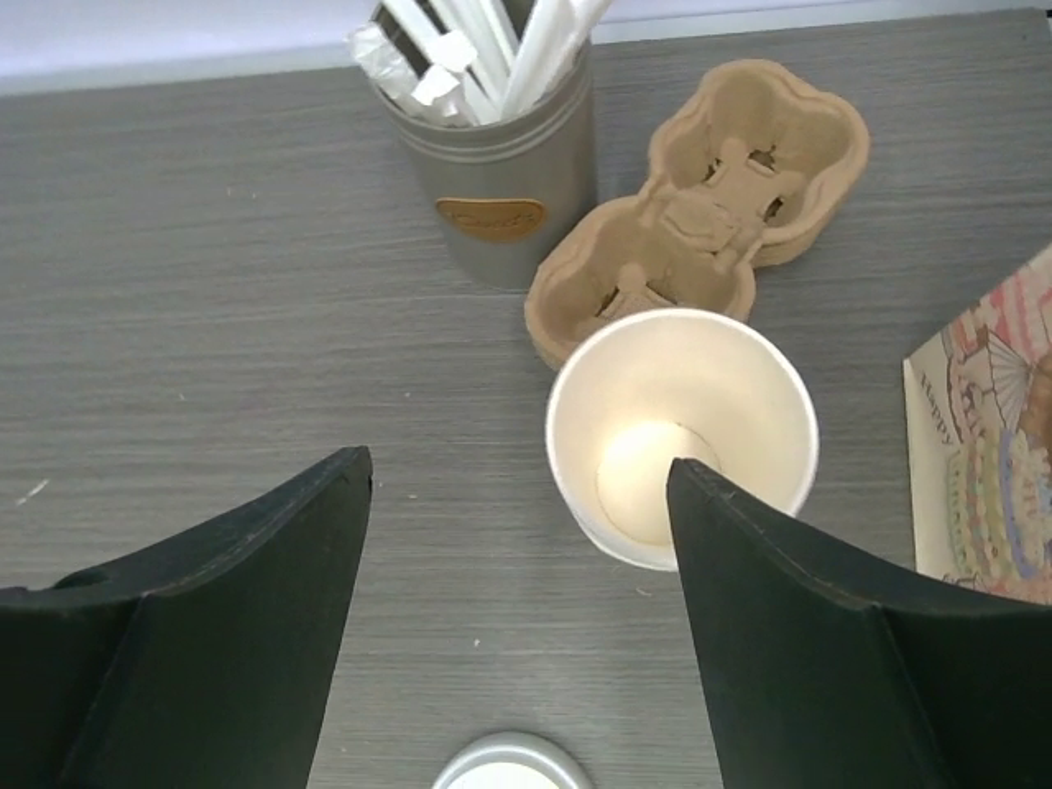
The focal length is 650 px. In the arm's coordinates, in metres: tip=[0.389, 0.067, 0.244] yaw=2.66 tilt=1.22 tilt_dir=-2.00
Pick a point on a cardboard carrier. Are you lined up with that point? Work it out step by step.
Cardboard carrier: pixel (707, 214)
Where the gripper would land, going straight down: (575, 560)
Offset right in the picture ~ 0.076 m
Offset up in the picture ~ 0.167 m
Picture right, in the arm's axes = (cos(yaw), sin(yaw)) = (cos(2.66), sin(2.66)) = (-0.886, 0.463)
Picture up, in the arm's axes = (-sin(yaw), cos(yaw)) = (-0.463, -0.886)
Move = offset right * picture right + offset up * picture up = 0.076 * (-0.886, 0.463) + 0.167 * (-0.463, -0.886) = (-0.145, -0.113) m
Goal = tip + move = (0.389, 0.067) + (-0.145, -0.113) = (0.244, -0.046) m
Length of the move = sqrt((-0.145)**2 + (-0.113)**2) = 0.184 m
Lined up (within 0.02 m)? 0.184 >= 0.02, so no
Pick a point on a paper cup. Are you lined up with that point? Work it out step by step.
Paper cup: pixel (682, 436)
Where the gripper would land, going straight down: (575, 560)
Offset right in the picture ~ 0.052 m
Offset up in the picture ~ 0.041 m
Picture right, in the arm's axes = (cos(yaw), sin(yaw)) = (cos(2.66), sin(2.66)) = (-0.886, 0.463)
Picture up, in the arm's axes = (-sin(yaw), cos(yaw)) = (-0.463, -0.886)
Move = offset right * picture right + offset up * picture up = 0.052 * (-0.886, 0.463) + 0.041 * (-0.463, -0.886) = (-0.065, -0.012) m
Goal = tip + move = (0.389, 0.067) + (-0.065, -0.012) = (0.324, 0.055) m
Length of the move = sqrt((-0.065)**2 + (-0.012)**2) = 0.066 m
Lined up (within 0.02 m)? 0.066 >= 0.02, so no
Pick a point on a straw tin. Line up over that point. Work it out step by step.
Straw tin: pixel (493, 173)
Where the gripper would land, going straight down: (575, 560)
Offset right in the picture ~ -0.028 m
Offset up in the picture ~ 0.163 m
Picture right, in the arm's axes = (cos(yaw), sin(yaw)) = (cos(2.66), sin(2.66)) = (-0.886, 0.463)
Picture up, in the arm's axes = (-sin(yaw), cos(yaw)) = (-0.463, -0.886)
Move = offset right * picture right + offset up * picture up = -0.028 * (-0.886, 0.463) + 0.163 * (-0.463, -0.886) = (-0.051, -0.157) m
Goal = tip + move = (0.389, 0.067) + (-0.051, -0.157) = (0.338, -0.090) m
Length of the move = sqrt((-0.051)**2 + (-0.157)**2) = 0.165 m
Already lined up (within 0.02 m)? 0.165 >= 0.02, so no
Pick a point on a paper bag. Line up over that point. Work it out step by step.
Paper bag: pixel (987, 477)
Where the gripper would land, going straight down: (575, 560)
Offset right in the picture ~ 0.192 m
Offset up in the picture ~ 0.029 m
Picture right, in the arm's axes = (cos(yaw), sin(yaw)) = (cos(2.66), sin(2.66)) = (-0.886, 0.463)
Picture up, in the arm's axes = (-sin(yaw), cos(yaw)) = (-0.463, -0.886)
Move = offset right * picture right + offset up * picture up = 0.192 * (-0.886, 0.463) + 0.029 * (-0.463, -0.886) = (-0.184, 0.063) m
Goal = tip + move = (0.389, 0.067) + (-0.184, 0.063) = (0.205, 0.130) m
Length of the move = sqrt((-0.184)**2 + 0.063**2) = 0.194 m
Already lined up (within 0.02 m)? 0.194 >= 0.02, so no
